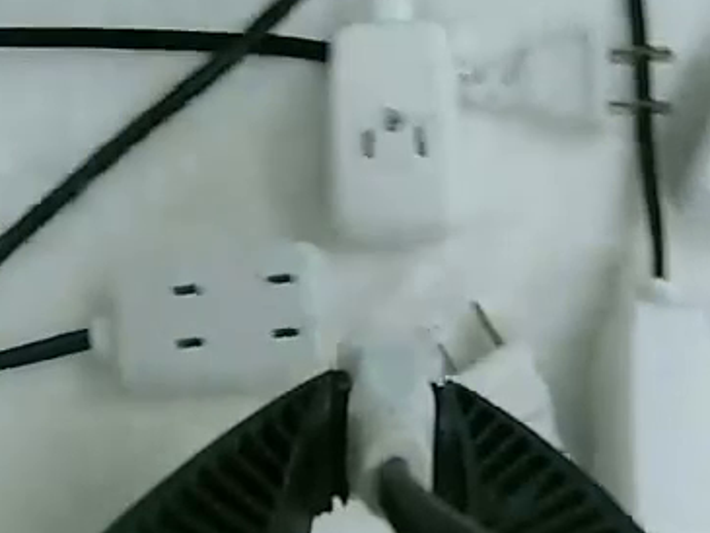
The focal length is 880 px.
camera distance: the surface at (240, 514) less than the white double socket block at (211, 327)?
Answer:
yes
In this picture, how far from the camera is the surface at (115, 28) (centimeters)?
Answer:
I'd say 24.1 cm.
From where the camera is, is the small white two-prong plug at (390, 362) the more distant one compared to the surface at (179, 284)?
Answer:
no
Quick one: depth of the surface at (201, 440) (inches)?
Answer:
The camera is 8.3 in from the surface at (201, 440).
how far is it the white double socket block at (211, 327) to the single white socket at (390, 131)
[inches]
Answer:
Around 2.5 in, point to point.
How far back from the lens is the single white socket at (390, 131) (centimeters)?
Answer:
Somewhere near 19.9 cm.
